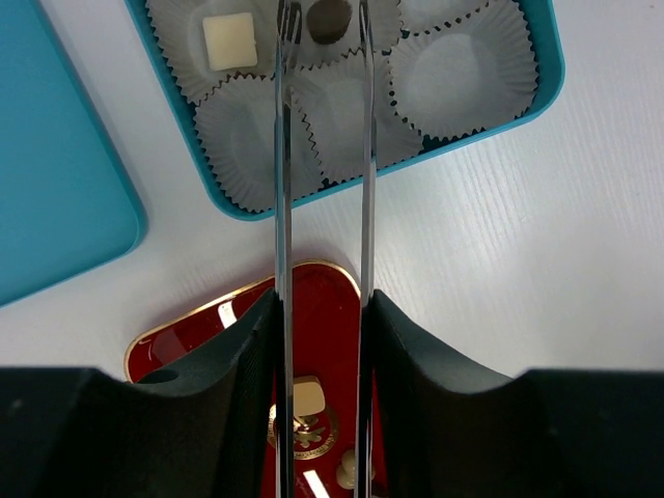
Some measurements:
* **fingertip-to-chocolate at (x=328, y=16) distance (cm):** 16.1
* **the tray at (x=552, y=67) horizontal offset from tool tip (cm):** right by 11.1
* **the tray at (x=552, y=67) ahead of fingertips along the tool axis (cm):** 11.1
